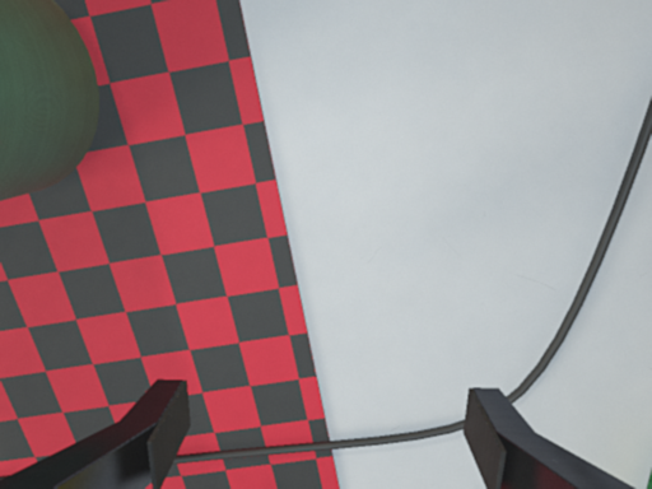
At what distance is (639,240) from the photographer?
5.92 inches

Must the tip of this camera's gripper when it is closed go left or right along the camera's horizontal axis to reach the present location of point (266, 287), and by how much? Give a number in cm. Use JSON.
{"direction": "left", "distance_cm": 2.2}

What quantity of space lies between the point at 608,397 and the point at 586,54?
129 millimetres

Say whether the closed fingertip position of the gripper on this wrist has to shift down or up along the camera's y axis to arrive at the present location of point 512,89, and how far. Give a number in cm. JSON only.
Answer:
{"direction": "up", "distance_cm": 9.1}

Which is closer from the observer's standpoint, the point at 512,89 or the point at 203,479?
the point at 512,89

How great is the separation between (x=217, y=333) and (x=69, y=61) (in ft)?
0.326

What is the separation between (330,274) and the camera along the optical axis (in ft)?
0.510

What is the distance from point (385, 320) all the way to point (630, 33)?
121 millimetres

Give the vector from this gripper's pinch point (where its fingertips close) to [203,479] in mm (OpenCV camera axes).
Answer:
(-52, 58, 72)

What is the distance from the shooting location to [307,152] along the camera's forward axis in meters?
0.143

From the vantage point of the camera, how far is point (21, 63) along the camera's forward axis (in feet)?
0.335

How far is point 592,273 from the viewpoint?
0.149 m

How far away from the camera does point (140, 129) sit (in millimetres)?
140

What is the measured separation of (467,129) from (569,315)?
0.077 m

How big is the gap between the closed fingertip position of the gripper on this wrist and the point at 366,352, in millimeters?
57

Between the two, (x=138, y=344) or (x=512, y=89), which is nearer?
(x=512, y=89)

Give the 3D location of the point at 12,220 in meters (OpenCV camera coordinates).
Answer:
(-0.110, -0.008, 0.149)

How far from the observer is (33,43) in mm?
108

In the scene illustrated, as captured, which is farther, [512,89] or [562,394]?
[562,394]

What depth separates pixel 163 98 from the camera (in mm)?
137

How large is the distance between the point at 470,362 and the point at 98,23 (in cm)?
17.2

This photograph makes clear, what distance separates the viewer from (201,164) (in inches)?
5.62

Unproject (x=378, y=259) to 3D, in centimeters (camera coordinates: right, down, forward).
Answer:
(1.9, 0.5, 15.4)

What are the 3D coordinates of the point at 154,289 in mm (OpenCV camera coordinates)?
(-63, 17, 156)
